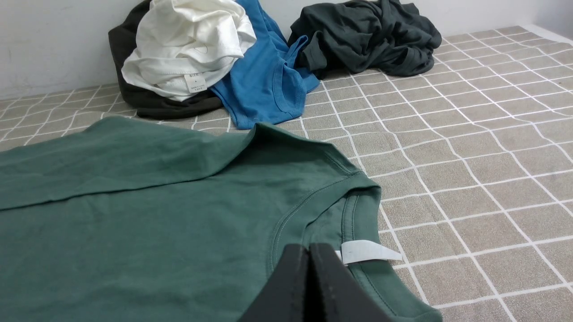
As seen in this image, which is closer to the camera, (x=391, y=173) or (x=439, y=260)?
(x=439, y=260)

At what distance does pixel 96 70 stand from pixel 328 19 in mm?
427

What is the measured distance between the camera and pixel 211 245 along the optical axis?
1.146 ft

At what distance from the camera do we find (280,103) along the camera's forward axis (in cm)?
54.9

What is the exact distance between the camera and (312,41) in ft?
1.982

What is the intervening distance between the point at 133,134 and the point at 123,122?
4.9 cm

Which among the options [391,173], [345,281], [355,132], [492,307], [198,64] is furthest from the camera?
[198,64]

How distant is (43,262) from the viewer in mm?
355

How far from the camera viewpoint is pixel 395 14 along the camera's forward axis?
2.145ft

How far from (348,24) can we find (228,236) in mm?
407

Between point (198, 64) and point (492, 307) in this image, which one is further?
point (198, 64)

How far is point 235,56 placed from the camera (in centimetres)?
56.5

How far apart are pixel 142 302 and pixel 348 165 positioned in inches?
8.85

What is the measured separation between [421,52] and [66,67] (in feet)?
1.997

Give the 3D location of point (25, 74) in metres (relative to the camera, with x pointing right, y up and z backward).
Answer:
(-0.483, 0.168, -0.729)

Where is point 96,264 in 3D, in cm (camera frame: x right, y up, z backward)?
(-16.9, -8.2, -34.7)

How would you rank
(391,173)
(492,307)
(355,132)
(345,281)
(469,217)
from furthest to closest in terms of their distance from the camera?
(355,132) > (391,173) > (469,217) > (492,307) > (345,281)

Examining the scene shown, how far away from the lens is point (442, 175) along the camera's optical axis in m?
0.400

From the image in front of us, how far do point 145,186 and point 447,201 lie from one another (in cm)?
30.4

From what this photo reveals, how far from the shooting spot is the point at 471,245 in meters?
0.319

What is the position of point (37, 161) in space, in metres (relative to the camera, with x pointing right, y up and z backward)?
(-0.315, 0.008, -0.498)

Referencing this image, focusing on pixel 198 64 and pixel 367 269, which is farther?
pixel 198 64

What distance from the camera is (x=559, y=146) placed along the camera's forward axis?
41.9cm
